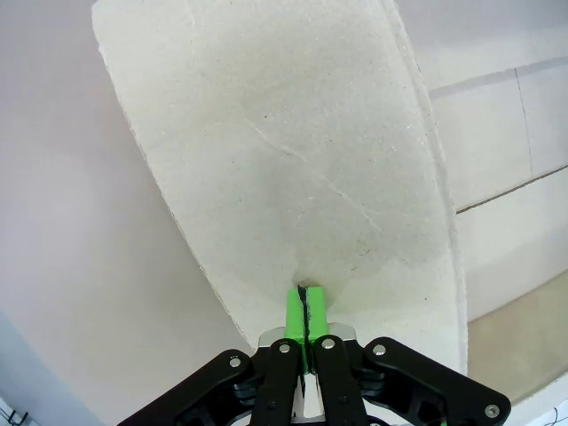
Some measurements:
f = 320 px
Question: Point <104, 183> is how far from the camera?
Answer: Somewhere near 0.227 metres.

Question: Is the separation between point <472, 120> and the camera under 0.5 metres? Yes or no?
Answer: yes

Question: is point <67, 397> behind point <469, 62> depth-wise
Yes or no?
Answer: yes

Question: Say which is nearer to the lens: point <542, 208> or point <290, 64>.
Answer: Point <290, 64> is the nearer one.

